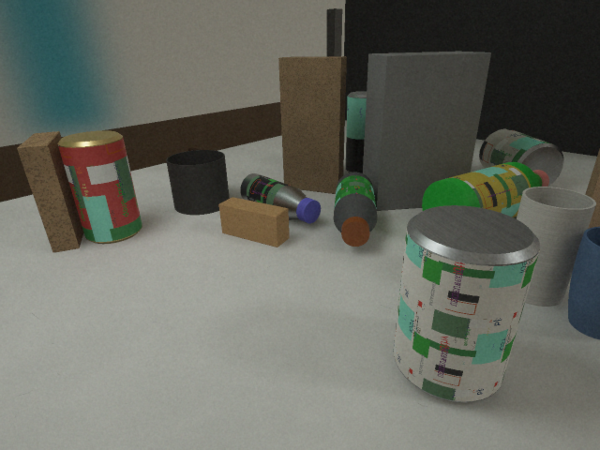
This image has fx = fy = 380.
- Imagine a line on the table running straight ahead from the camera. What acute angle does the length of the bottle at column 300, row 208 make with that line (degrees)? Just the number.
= 42
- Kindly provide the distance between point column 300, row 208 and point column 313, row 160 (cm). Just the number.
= 13.6
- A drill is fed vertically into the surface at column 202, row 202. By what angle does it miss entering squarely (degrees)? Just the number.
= 90
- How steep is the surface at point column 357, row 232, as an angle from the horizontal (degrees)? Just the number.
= 90
